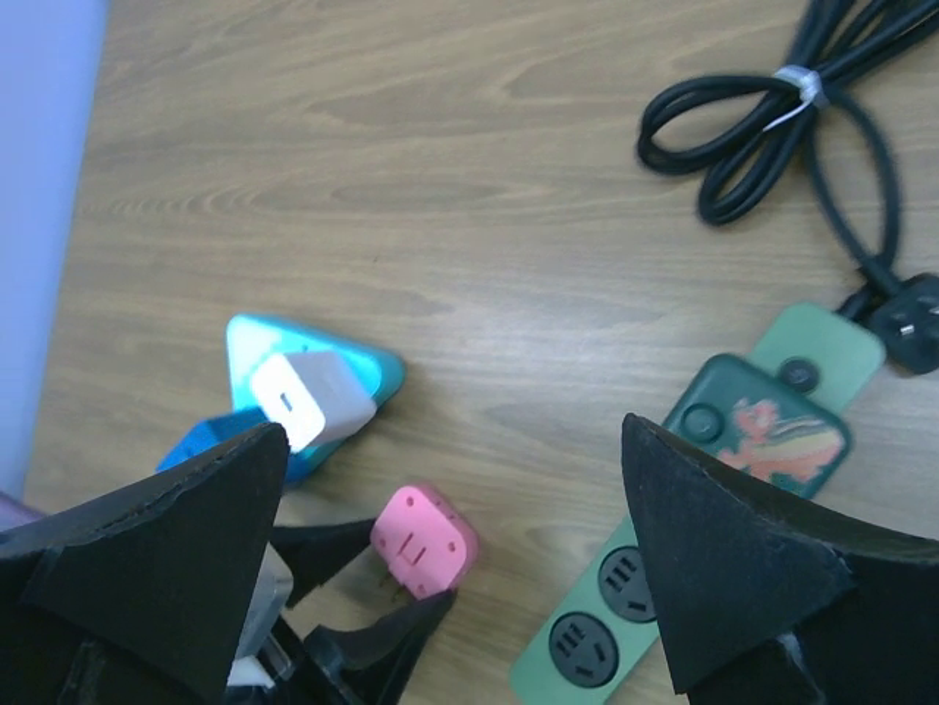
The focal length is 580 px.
[request] the fingertips are the origin. camera axes are x right, y up, z backward. where is the plug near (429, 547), in mm?
[reply] (-21, -98, -207)
